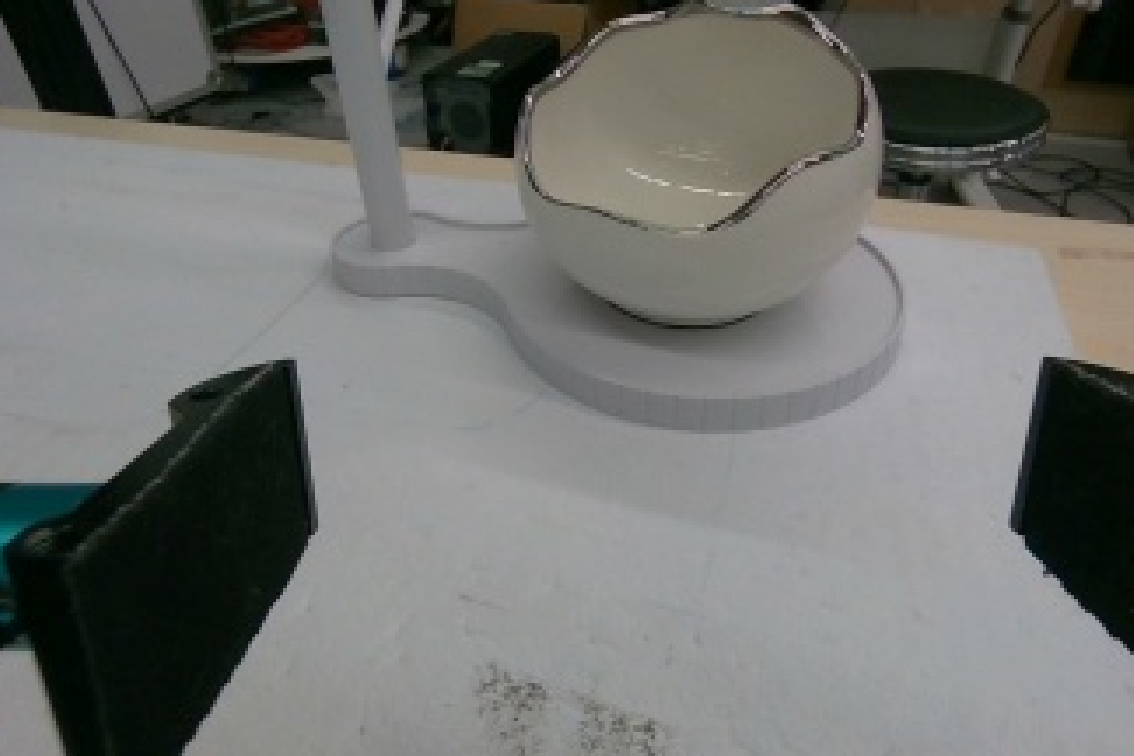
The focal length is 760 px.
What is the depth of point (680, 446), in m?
0.262
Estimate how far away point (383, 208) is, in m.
0.342
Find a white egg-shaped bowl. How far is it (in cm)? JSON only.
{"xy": [701, 145], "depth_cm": 33.0}
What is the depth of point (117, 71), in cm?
212.4
